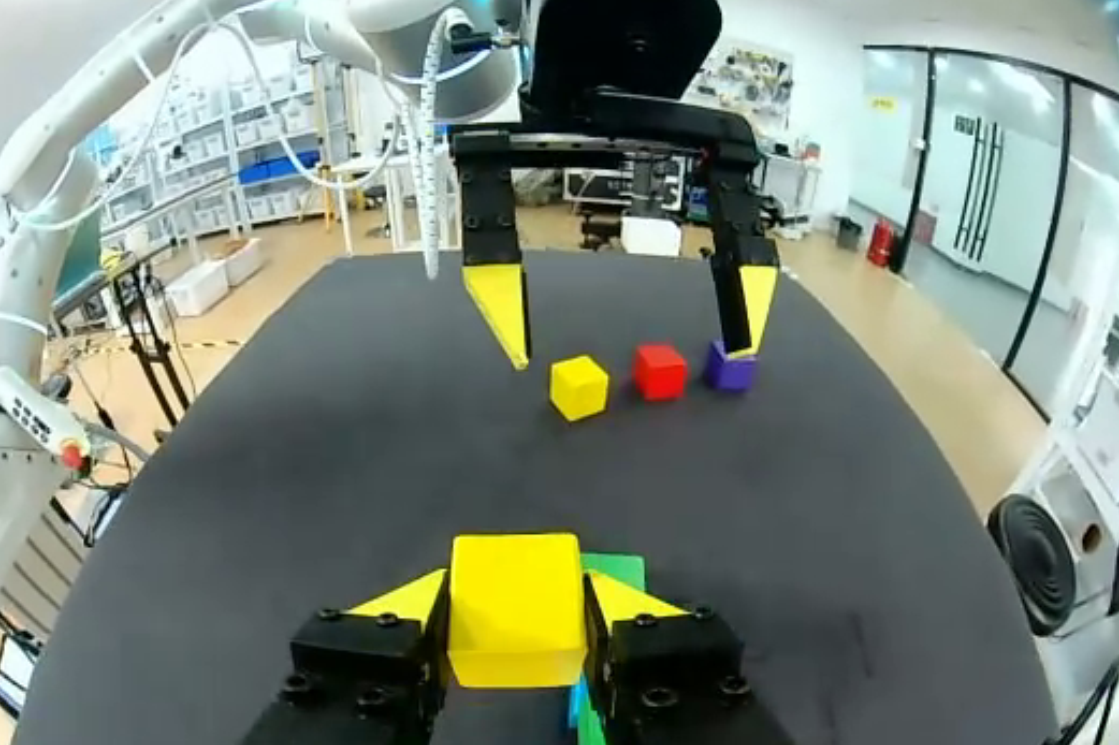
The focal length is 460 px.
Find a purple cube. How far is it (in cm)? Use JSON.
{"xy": [727, 374], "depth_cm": 34.3}
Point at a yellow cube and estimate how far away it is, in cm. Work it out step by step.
Position in the image: (578, 385)
Edge pixels: (578, 357), (578, 419)
Apparent size = 419 - 357 = 62 px
Physical size ≈ 4.4 cm
Depth = focal length × physical size / apparent size = 460 × 4.4 / 62 = 32.6 cm
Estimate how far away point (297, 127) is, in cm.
322.5
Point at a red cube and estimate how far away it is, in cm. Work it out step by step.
Position in the image: (660, 368)
Edge pixels: (660, 346), (660, 400)
Apparent size = 400 - 346 = 54 px
Physical size ≈ 4.1 cm
Depth = focal length × physical size / apparent size = 460 × 4.1 / 54 = 34.9 cm
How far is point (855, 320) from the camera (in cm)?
222.6
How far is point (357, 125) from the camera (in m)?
3.378
